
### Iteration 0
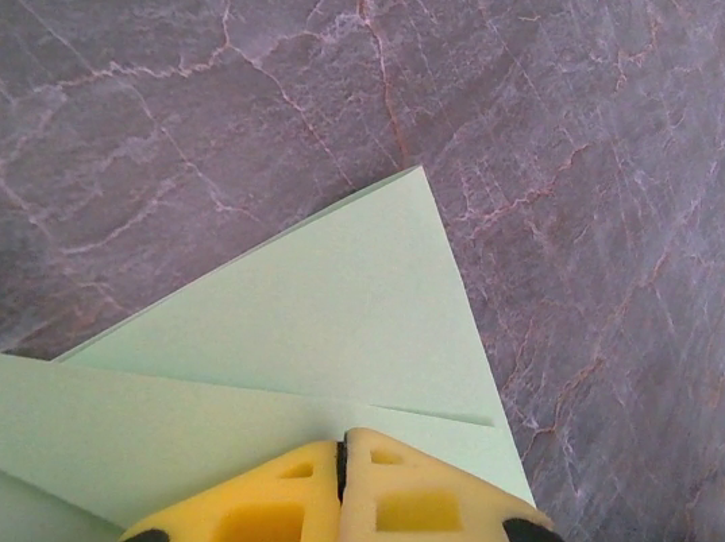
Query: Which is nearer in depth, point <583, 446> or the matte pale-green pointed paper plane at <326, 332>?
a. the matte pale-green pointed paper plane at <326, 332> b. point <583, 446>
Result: a

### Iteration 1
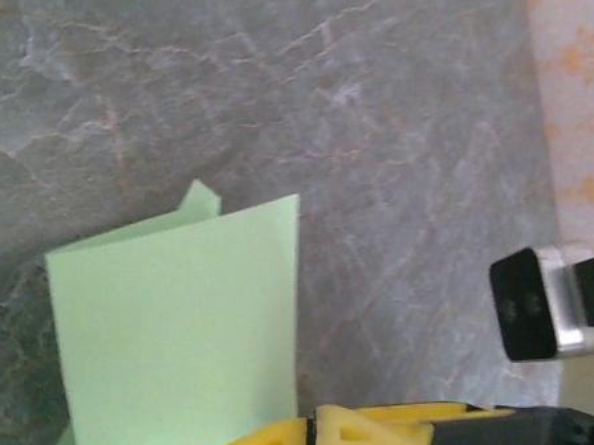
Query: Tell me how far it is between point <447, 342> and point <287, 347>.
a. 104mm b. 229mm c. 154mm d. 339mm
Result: c
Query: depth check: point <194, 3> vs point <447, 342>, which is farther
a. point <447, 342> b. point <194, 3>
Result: a
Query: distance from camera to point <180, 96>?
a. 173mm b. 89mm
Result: a

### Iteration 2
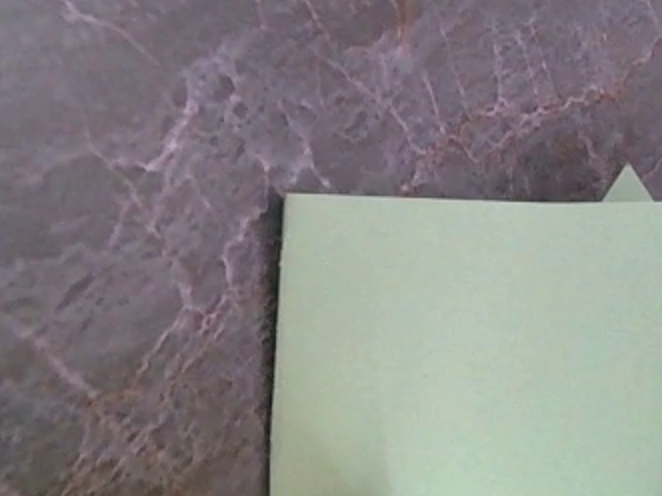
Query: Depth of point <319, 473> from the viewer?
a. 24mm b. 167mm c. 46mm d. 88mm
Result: d
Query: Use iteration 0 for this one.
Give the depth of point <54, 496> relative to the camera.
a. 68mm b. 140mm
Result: a

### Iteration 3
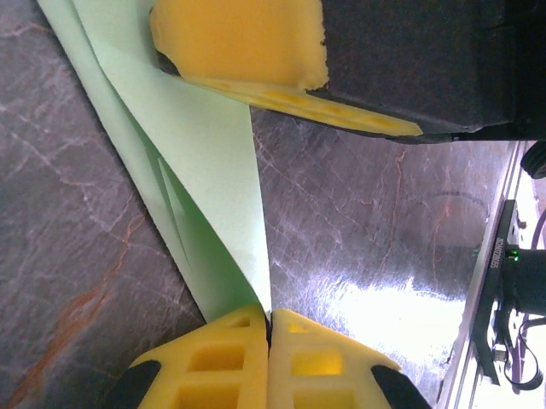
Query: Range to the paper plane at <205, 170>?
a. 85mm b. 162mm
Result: a
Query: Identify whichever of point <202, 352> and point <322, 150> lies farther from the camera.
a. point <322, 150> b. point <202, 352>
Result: a
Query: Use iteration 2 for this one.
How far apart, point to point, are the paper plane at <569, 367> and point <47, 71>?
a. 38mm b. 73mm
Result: b
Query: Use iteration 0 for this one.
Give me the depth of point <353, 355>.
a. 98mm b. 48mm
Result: a
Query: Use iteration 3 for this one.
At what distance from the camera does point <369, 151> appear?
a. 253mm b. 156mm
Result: b
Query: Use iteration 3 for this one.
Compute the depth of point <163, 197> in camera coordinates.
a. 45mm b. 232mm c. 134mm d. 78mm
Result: d
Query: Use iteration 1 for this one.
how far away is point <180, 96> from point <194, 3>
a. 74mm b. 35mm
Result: b
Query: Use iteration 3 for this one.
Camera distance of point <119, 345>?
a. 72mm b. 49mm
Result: a
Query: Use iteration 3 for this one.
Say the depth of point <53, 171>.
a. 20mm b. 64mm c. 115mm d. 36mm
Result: b
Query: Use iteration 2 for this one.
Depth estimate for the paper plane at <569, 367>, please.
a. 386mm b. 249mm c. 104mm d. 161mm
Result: c
